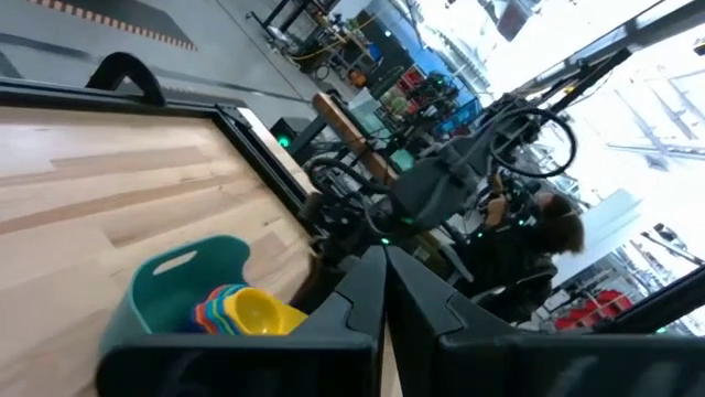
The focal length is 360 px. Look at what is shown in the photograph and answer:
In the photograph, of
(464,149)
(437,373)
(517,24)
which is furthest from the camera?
(517,24)

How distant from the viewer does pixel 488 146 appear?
1.508ft

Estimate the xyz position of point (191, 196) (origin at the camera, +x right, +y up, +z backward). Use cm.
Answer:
(-22.1, 0.6, -48.0)

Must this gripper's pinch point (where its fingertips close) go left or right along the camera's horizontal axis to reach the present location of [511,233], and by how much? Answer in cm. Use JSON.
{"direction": "right", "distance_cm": 76.7}

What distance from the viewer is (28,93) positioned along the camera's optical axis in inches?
14.49

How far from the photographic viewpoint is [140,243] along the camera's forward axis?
37.0 cm

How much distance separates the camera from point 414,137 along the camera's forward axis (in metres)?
2.071

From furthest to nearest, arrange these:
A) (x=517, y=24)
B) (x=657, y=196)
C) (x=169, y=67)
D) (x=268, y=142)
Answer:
1. (x=517, y=24)
2. (x=657, y=196)
3. (x=169, y=67)
4. (x=268, y=142)

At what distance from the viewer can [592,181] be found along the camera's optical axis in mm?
4612

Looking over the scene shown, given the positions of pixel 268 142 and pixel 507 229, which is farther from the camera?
pixel 507 229

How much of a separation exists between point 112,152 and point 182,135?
14.7cm

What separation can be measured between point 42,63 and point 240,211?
1880 millimetres

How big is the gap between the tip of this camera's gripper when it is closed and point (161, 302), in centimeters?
28.7

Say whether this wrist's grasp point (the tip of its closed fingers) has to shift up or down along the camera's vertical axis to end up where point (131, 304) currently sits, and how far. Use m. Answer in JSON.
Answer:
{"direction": "down", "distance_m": 0.049}

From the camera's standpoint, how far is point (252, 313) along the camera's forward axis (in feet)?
1.060

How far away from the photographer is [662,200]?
13.452 ft

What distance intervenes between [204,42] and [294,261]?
11.982 feet

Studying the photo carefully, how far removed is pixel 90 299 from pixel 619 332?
0.701 metres

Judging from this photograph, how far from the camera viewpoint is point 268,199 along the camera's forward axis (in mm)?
636

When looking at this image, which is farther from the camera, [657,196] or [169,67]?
[657,196]

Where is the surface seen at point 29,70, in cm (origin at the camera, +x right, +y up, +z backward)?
(-147.5, 59.6, -160.0)

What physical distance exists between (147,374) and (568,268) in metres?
5.210

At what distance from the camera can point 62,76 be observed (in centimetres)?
172.9

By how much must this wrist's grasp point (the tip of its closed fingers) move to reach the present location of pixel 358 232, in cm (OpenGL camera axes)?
(-0.6, -1.4, -28.0)

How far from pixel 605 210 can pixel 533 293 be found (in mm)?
3254

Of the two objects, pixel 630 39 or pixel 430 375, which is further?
pixel 630 39

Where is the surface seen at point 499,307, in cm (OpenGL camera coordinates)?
(78.7, -57.2, -192.8)
